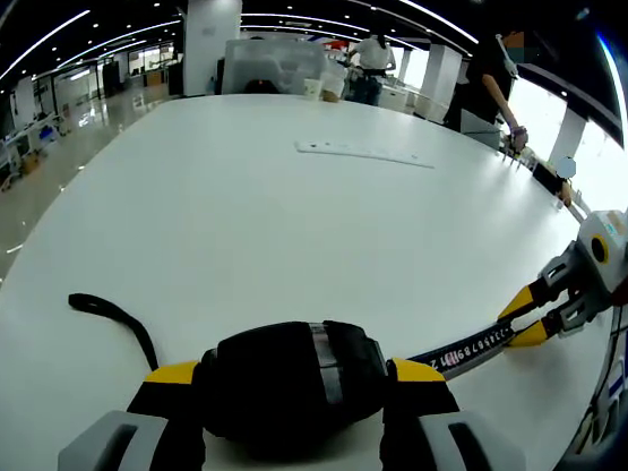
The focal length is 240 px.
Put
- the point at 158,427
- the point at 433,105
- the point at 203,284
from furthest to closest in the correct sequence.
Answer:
the point at 433,105 → the point at 203,284 → the point at 158,427

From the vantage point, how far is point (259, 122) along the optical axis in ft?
1.711

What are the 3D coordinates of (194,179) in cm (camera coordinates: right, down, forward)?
(-16.8, -8.2, 30.1)

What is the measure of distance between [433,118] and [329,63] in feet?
16.677

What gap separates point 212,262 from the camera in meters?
0.203

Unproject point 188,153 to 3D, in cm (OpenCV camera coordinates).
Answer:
(-22.0, -15.1, 36.6)

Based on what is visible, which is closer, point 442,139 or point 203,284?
point 203,284

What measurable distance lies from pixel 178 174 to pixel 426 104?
5.909 m

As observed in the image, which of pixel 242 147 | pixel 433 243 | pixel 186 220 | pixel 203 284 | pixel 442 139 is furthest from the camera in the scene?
pixel 442 139

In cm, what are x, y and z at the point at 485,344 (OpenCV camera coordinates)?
(16.4, 9.7, 16.3)

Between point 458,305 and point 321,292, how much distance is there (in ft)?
0.485

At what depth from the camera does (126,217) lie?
0.228 meters

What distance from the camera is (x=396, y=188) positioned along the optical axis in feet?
1.197

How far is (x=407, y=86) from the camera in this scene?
473.2cm

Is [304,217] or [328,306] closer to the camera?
[328,306]

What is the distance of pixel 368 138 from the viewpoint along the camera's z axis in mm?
542

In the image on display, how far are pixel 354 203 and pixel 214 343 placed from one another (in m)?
0.235

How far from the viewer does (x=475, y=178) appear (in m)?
0.533

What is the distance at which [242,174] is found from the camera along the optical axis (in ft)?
1.060

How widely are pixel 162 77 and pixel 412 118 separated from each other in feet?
17.733

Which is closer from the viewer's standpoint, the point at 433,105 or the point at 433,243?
the point at 433,243

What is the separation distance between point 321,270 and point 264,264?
5.3 centimetres

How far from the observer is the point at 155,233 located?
218 millimetres
